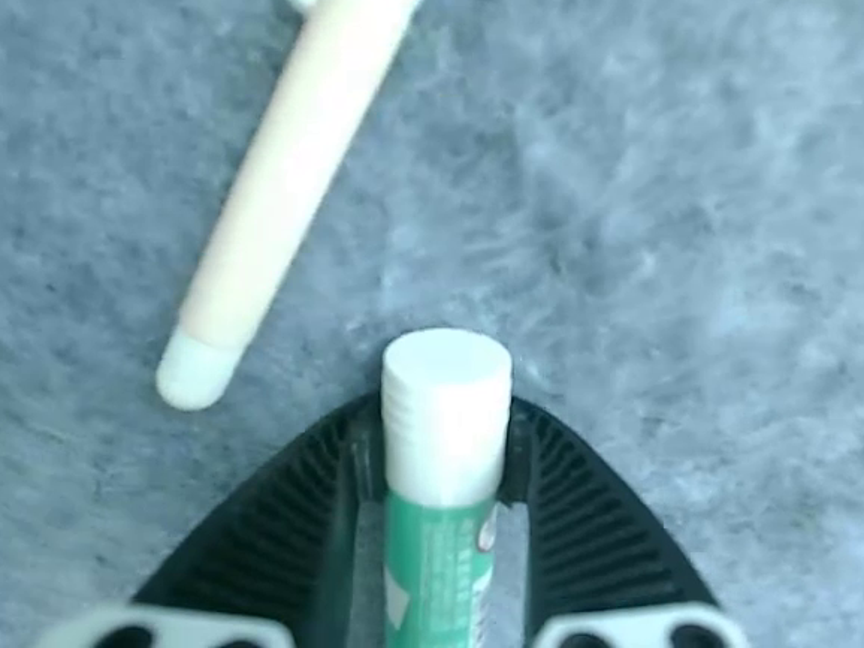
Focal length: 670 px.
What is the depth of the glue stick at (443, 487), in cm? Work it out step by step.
Real size ≈ 1.7 cm
Endpoints: (389, 487), (497, 487)
Size in the image = 497 − 389 = 108 px
Distance from the camera = focal length × real size / size in the image = 670 × 1.7 / 108 = 10.5 cm
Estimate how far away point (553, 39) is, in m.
0.095
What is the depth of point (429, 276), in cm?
11.0
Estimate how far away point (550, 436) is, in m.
0.110
